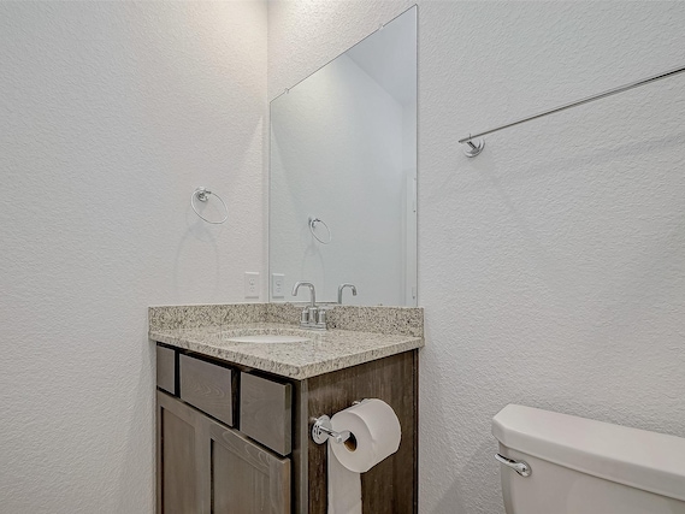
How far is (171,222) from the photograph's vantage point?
132 cm

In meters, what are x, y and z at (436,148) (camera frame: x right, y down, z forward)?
(0.29, -0.34, 1.11)

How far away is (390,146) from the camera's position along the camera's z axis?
124cm

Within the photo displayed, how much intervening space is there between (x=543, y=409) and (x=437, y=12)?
119 centimetres

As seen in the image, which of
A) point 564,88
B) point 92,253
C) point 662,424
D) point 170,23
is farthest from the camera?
point 170,23

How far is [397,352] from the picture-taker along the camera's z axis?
39.8 inches

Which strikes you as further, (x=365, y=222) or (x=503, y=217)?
(x=365, y=222)

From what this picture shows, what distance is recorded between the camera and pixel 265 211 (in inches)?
64.8

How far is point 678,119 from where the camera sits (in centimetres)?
74

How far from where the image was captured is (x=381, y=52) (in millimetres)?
1280

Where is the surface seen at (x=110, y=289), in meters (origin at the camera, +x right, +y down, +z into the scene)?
(-0.79, 0.11, 1.17)

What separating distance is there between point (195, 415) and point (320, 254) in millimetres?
765

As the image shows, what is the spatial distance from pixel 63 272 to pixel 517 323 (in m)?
1.34

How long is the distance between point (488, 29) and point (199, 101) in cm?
109

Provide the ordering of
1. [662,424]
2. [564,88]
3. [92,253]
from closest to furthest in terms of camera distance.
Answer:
[662,424]
[564,88]
[92,253]

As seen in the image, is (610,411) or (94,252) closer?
(610,411)

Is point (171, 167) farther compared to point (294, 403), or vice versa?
point (171, 167)

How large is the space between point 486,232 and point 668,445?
56cm

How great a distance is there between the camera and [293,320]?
1511 mm

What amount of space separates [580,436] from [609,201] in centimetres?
51

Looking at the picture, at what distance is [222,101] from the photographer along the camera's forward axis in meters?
1.50

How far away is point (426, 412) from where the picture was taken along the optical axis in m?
1.09

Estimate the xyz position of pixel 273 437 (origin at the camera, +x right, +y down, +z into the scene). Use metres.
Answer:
(-0.15, 0.40, 0.78)
